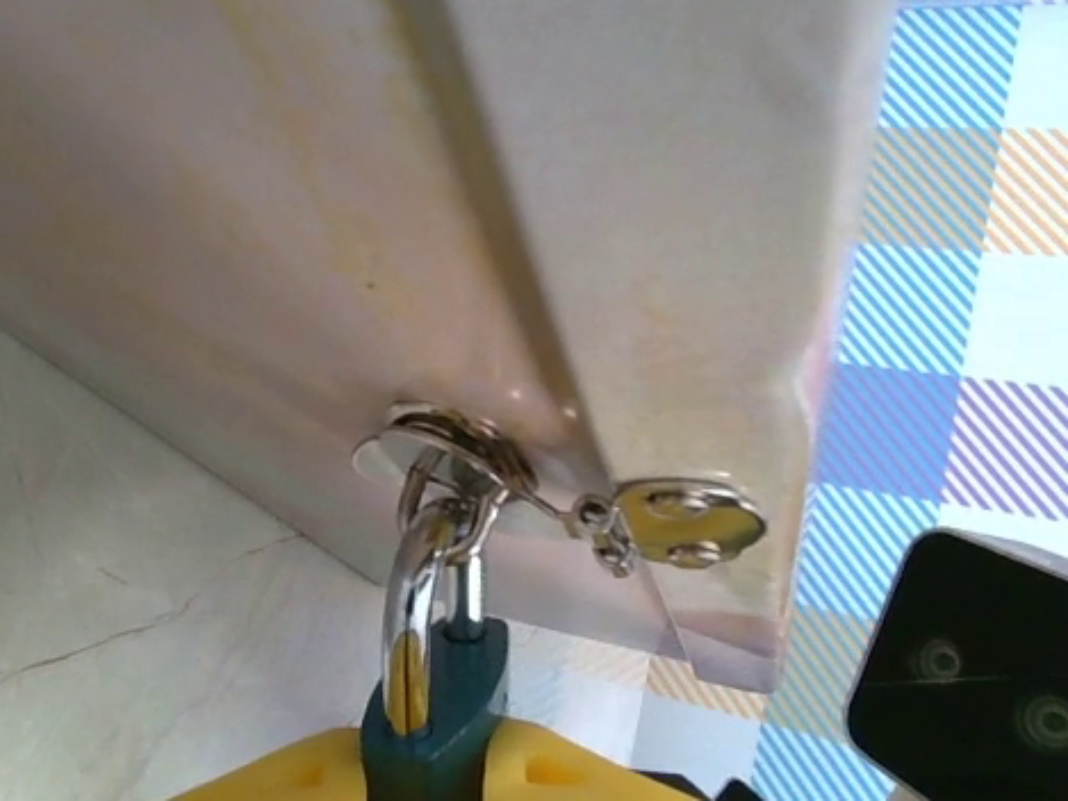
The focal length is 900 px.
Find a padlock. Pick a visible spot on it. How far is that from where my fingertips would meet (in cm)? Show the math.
Where the fingertips would meet: at (425, 777), depth ≈ 9.3 cm
Padlock: at (438, 704), depth ≈ 8.7 cm
Forward = object depth − fingertip depth = 8.7 − 9.3 = -0.6 cm
Right of the fingertips ≈ 0.1 cm
Down from the fingertips ≈ -1.0 cm
Distance = √(forward² + right² + down²) = √((-0.6)² + 0.1² + (-1.0)²) = 1.2 cm
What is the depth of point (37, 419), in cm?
10.8
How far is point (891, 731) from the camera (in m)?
0.15
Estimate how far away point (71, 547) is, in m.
0.12
